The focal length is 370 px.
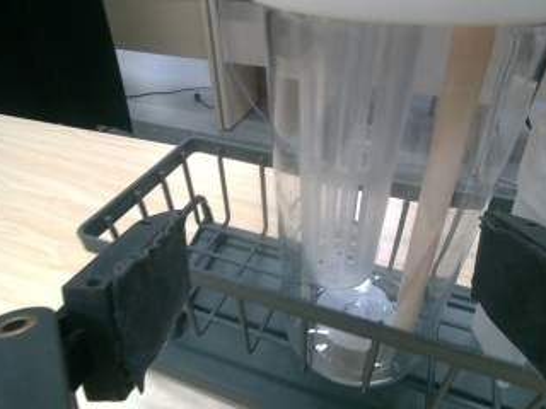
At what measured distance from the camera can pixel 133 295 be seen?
0.233ft

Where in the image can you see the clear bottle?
(371,212)

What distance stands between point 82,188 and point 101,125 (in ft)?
3.93

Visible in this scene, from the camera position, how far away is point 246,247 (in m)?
0.24

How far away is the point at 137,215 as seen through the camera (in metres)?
0.33

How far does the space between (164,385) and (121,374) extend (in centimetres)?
16.4

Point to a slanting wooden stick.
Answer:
(437,195)

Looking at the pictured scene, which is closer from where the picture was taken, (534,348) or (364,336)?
(534,348)

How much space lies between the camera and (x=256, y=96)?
1871mm

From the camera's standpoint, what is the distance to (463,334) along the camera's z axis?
0.19 meters

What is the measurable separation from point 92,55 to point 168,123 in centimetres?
66.3

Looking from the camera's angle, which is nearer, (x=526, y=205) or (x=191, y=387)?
(x=526, y=205)

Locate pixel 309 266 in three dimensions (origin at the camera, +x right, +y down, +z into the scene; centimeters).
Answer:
(1.2, 2.1, 12.3)

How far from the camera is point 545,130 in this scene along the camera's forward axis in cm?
9.3

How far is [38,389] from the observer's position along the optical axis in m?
0.05

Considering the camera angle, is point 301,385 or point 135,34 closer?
point 301,385

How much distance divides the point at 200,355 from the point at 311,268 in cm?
11.7

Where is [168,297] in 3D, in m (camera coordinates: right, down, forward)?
(-0.023, 0.021, 0.085)

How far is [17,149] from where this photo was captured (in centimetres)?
43.0
